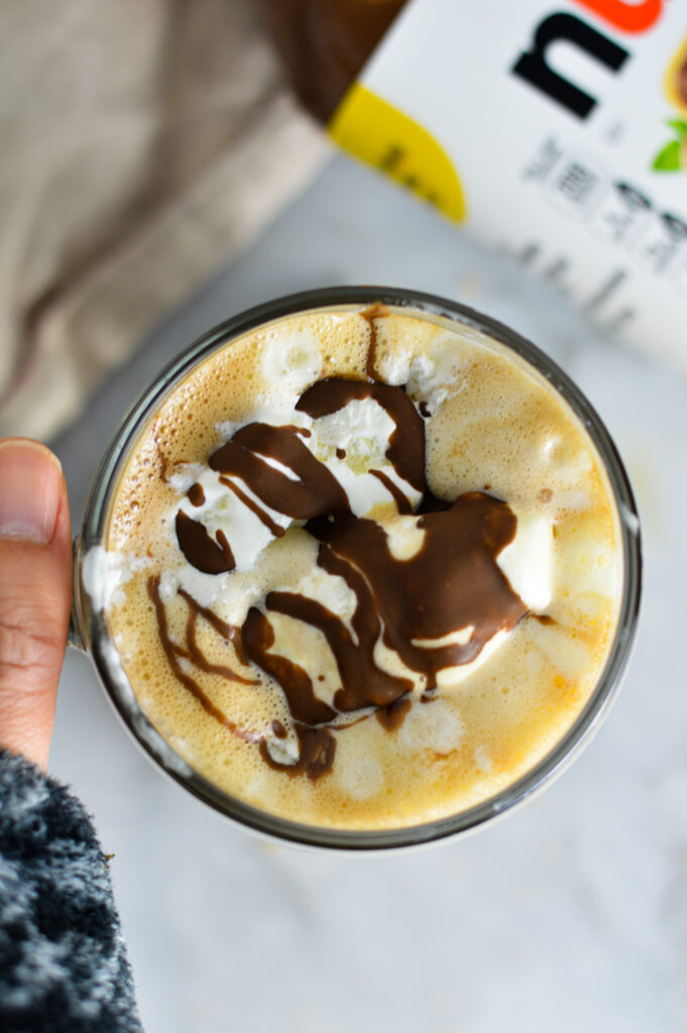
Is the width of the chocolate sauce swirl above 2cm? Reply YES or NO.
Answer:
YES
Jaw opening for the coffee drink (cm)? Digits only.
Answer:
7.7
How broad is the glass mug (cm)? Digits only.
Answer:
8.5
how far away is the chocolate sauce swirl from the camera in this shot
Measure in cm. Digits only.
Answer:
18.1
